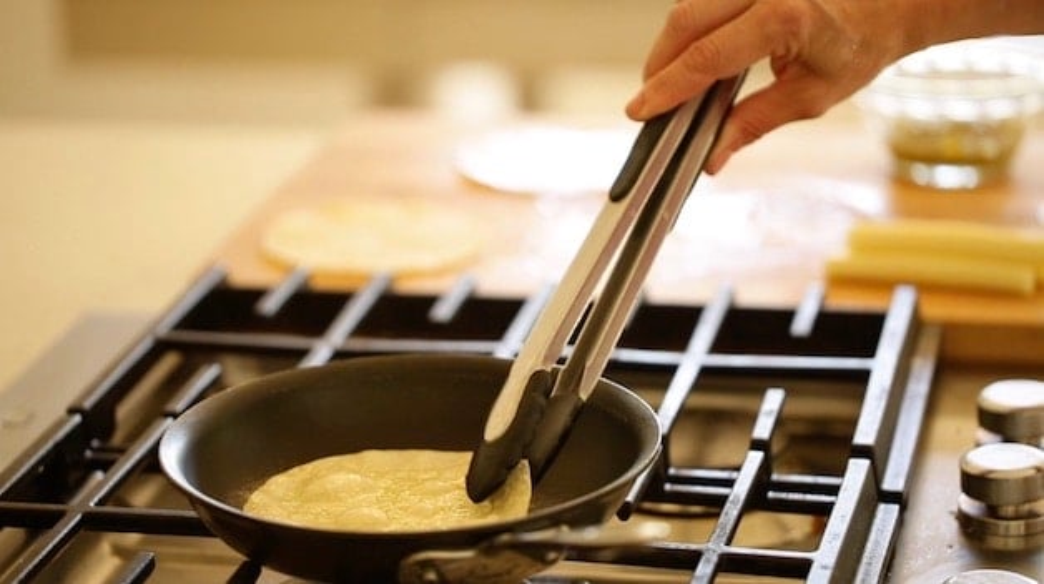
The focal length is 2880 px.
the metal tongs broader than 2 centimetres
Answer:
yes
How long is the silicone tong tip at (509, 440) physically, in cm?
Answer:
Maybe 7 centimetres.
open gripper how much for the small glass bowl at (955, 112), in cm?
Answer:
I'd estimate 12 centimetres.
